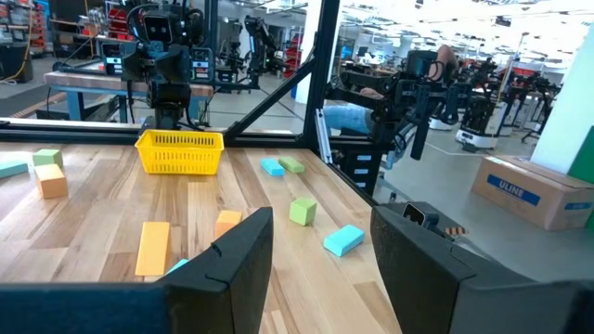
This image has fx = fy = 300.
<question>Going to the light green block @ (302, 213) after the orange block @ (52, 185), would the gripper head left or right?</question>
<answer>right</answer>
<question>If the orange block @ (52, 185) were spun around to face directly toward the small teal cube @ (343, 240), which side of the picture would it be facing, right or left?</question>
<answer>right</answer>
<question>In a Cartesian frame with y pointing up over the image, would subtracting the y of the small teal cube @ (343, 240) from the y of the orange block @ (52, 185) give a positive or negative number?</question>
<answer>positive</answer>
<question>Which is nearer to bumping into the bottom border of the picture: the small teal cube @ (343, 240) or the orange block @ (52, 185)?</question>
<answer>the small teal cube</answer>
